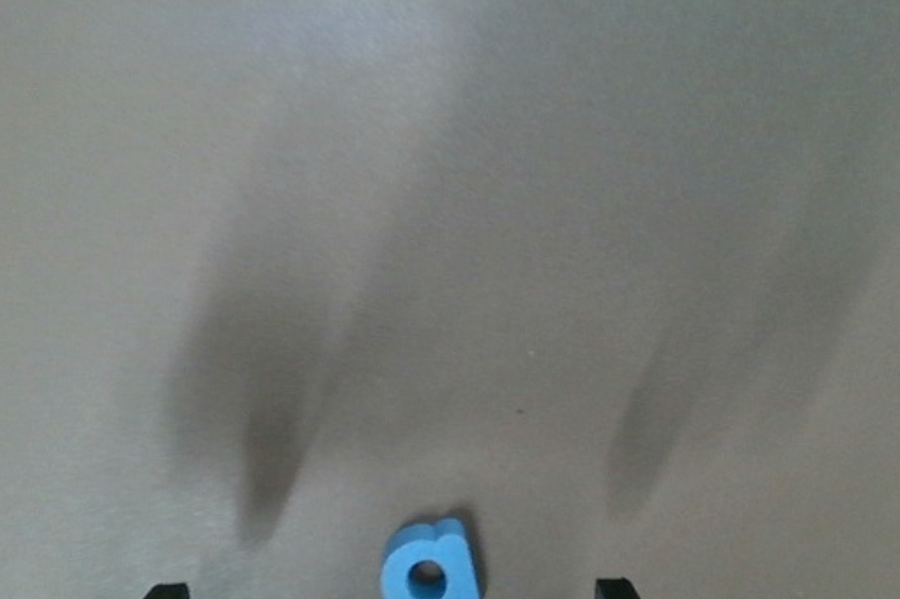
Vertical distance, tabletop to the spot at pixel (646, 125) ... 0.0 in.
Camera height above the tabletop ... 6.6 in.
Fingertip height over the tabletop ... 0.6 in.
